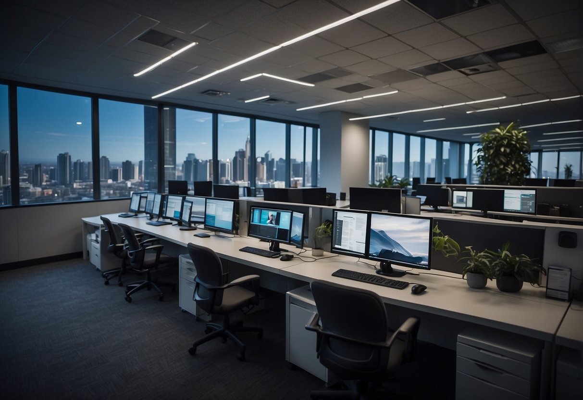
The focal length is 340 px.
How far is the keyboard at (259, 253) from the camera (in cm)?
313.5
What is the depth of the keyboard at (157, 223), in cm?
489.5
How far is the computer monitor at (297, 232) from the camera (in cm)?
305.9
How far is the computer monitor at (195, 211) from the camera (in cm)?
440.2
